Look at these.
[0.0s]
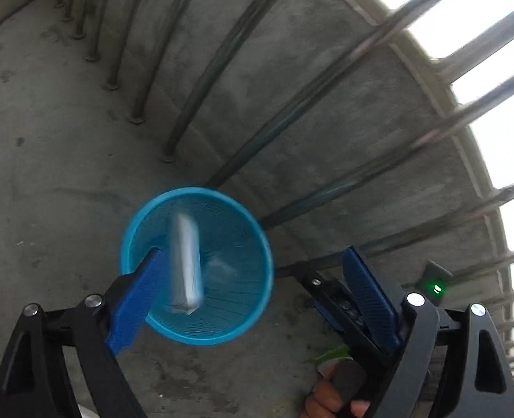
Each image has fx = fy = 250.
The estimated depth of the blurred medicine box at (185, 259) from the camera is 40.0 cm.
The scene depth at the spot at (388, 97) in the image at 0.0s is 38.0 cm.
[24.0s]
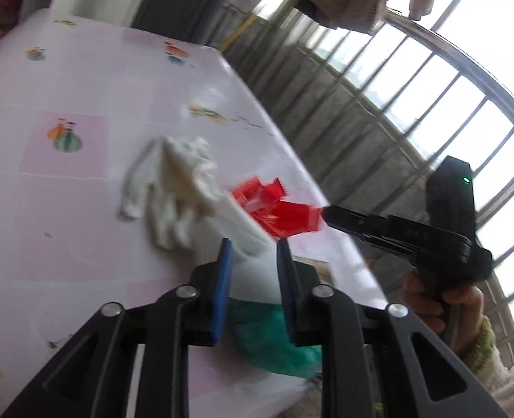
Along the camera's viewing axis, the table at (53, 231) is 14.1 cm out.
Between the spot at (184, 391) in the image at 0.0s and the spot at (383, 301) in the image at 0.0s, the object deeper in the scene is the spot at (184, 391) in the image at 0.0s.
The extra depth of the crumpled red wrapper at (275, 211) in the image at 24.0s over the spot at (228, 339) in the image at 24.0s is 11.1 cm.
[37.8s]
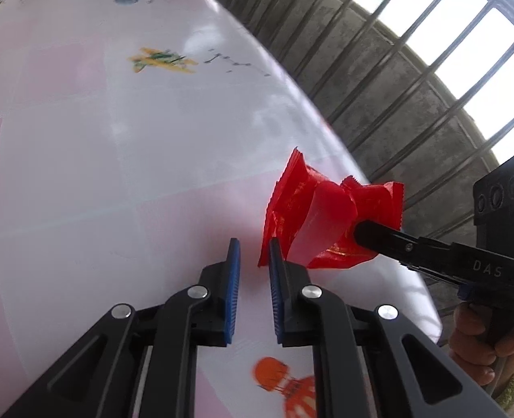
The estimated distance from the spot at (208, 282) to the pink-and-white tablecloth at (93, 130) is 13.5 cm.
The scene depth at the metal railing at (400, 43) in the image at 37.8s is 63.0 cm.
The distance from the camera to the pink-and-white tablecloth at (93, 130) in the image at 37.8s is 14.0 cm.
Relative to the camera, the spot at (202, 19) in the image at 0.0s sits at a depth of 42.4 cm.
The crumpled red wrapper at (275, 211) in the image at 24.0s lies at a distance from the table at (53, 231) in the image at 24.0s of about 23.1 cm.
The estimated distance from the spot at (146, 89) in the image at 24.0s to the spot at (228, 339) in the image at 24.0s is 34.9 cm.
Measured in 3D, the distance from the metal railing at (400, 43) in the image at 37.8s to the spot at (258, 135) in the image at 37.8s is 84.5 cm.
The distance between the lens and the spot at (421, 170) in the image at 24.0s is 83.7 cm.
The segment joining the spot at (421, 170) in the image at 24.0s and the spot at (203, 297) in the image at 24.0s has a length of 103.8 cm.
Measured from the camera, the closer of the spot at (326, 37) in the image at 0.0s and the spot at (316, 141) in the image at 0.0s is the spot at (326, 37) in the image at 0.0s.
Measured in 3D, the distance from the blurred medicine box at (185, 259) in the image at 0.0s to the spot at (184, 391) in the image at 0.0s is 36.2 cm.
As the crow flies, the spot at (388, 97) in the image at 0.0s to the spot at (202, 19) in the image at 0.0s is 43.2 cm.
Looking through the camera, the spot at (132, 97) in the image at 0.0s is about 60.3 cm away.
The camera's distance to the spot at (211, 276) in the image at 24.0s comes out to 8.9 cm.
